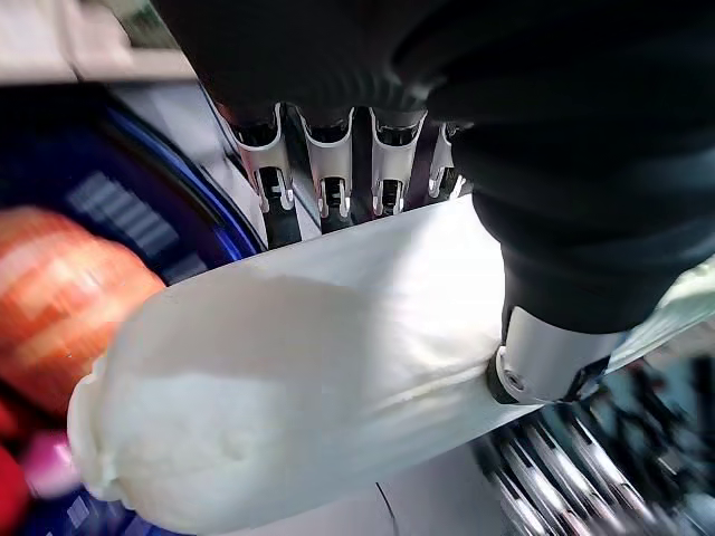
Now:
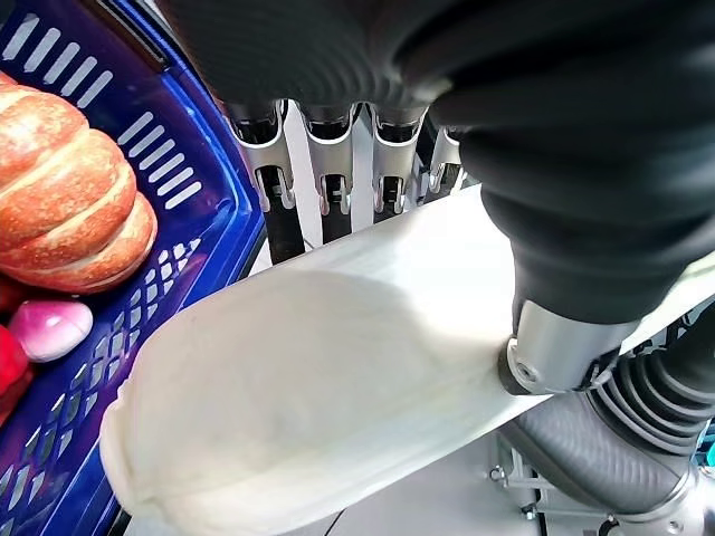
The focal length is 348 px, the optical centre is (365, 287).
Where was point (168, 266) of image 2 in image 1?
hidden
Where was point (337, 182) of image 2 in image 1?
on the gripper
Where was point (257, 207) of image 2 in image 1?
hidden
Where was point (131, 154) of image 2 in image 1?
hidden
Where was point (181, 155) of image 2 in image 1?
hidden
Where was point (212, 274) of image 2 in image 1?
hidden
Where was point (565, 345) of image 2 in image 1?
on the gripper
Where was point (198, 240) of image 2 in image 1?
hidden
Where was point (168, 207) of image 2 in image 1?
hidden
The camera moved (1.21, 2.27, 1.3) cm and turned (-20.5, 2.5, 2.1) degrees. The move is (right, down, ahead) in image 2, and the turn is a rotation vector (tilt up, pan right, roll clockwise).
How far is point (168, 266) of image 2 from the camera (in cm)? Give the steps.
Same point in image 1: hidden, so can't triangulate
Estimated depth ≈ 35.4 cm
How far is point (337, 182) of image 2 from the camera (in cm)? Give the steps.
Same point in image 1: it moves with the camera, so can't triangulate
Estimated depth ≈ 14.5 cm
